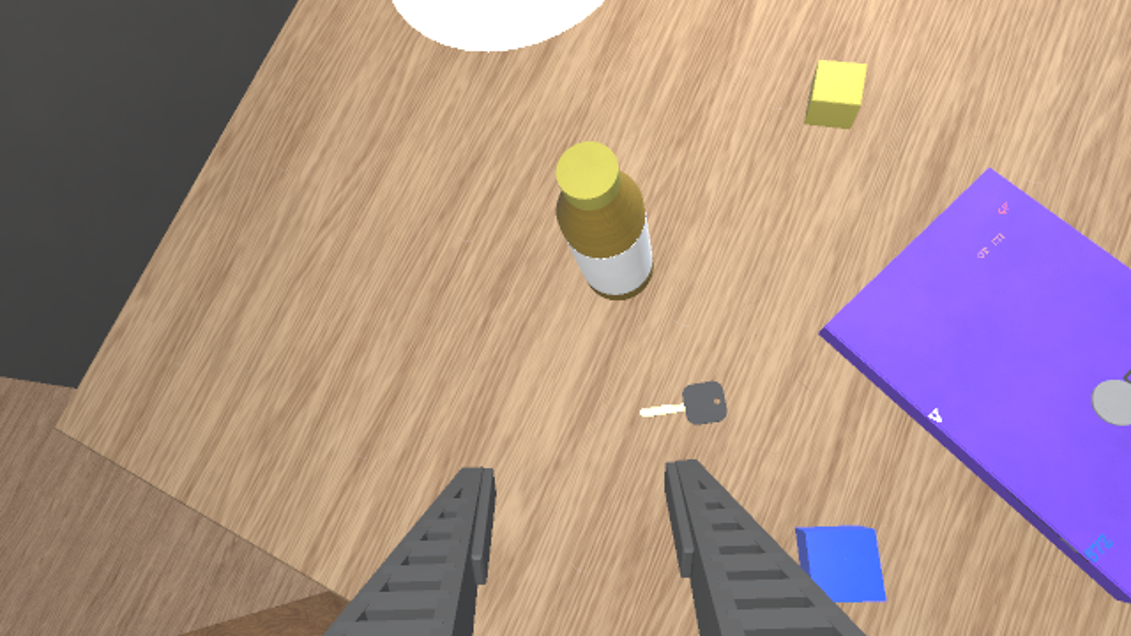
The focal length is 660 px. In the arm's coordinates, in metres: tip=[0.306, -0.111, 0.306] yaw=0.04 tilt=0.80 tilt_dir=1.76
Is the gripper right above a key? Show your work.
Key: at (697, 403)
Spot straight below the gripper: (652, 482)
Offset right in the picture ≈ 0.031 m
Offset up in the picture ≈ 0.047 m
Picture right, in the arm's axes = (cos(yaw), sin(yaw)) = (cos(0.04), sin(0.04)) = (0.999, 0.040)
Picture up, in the arm's axes = (-sin(yaw), cos(yaw)) = (-0.040, 0.999)
Move = offset right × picture right + offset up × picture up = 0.031 × (0.999, 0.040) + 0.047 × (-0.040, 0.999) = (0.029, 0.048) m
Target = tip + move = (0.306, -0.111) + (0.029, 0.048) = (0.335, -0.063) m
Length of the move = √(0.029² + 0.048²) = 0.056 m
Lined up (within 0.02 m)? 0.056 ≥ 0.02, so no
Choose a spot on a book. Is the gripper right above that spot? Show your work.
Book: at (1011, 363)
Spot straight below the gripper: (652, 482)
Offset right in the picture ≈ 0.207 m
Offset up in the picture ≈ 0.058 m
Picture right, in the arm's axes = (cos(yaw), sin(yaw)) = (cos(0.04), sin(0.04)) = (0.999, 0.040)
Picture up, in the arm's axes = (-sin(yaw), cos(yaw)) = (-0.040, 0.999)
Move = offset right × picture right + offset up × picture up = 0.207 × (0.999, 0.040) + 0.058 × (-0.040, 0.999) = (0.204, 0.066) m
Target = tip + move = (0.306, -0.111) + (0.204, 0.066) = (0.510, -0.045) m
Length of the move = √(0.204² + 0.066²) = 0.214 m
Lined up (within 0.02 m)? 0.214 ≥ 0.02, so no
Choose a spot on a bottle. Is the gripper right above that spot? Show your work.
Bottle: at (603, 221)
Spot straight below the gripper: (652, 482)
Offset right in the picture ≈ -0.010 m
Offset up in the picture ≈ 0.127 m
Picture right, in the arm's axes = (cos(yaw), sin(yaw)) = (cos(0.04), sin(0.04)) = (0.999, 0.040)
Picture up, in the arm's axes = (-sin(yaw), cos(yaw)) = (-0.040, 0.999)
Move = offset right × picture right + offset up × picture up = -0.010 × (0.999, 0.040) + 0.127 × (-0.040, 0.999) = (-0.015, 0.126) m
Target = tip + move = (0.306, -0.111) + (-0.015, 0.126) = (0.291, 0.015) m
Length of the move = √((-0.015)² + 0.126²) = 0.127 m
Lined up (within 0.02 m)? 0.127 ≥ 0.02, so no
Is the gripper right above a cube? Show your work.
Cube: at (842, 562)
Spot straight below the gripper: (652, 482)
Offset right in the picture ≈ 0.099 m
Offset up in the picture ≈ -0.046 m
Picture right, in the arm's axes = (cos(yaw), sin(yaw)) = (cos(0.04), sin(0.04)) = (0.999, 0.040)
Picture up, in the arm's axes = (-sin(yaw), cos(yaw)) = (-0.040, 0.999)
Move = offset right × picture right + offset up × picture up = 0.099 × (0.999, 0.040) + (-0.046) × (-0.040, 0.999) = (0.101, -0.042) m
Target = tip + move = (0.306, -0.111) + (0.101, -0.042) = (0.407, -0.153) m
Length of the move = √(0.101² + (-0.042)²) = 0.109 m
Lined up (within 0.02 m)? 0.109 ≥ 0.02, so no
